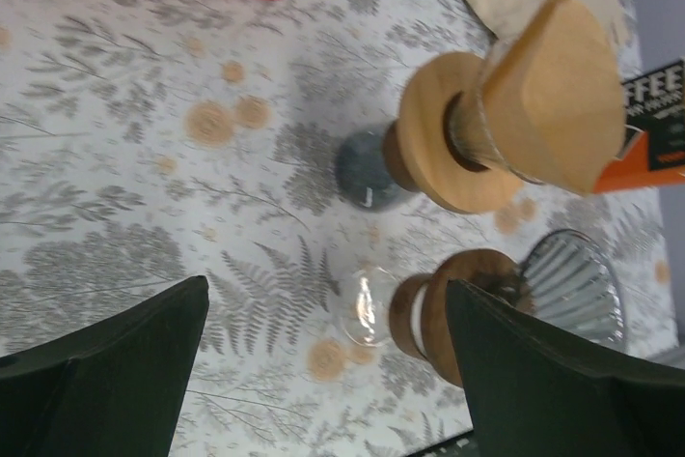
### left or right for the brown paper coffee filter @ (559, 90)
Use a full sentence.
The brown paper coffee filter @ (559, 90) lies to the gripper's right.

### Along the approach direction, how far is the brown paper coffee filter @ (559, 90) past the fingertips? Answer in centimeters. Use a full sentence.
In the pointing direction, the distance still to close between the jaws and the brown paper coffee filter @ (559, 90) is 12 cm.

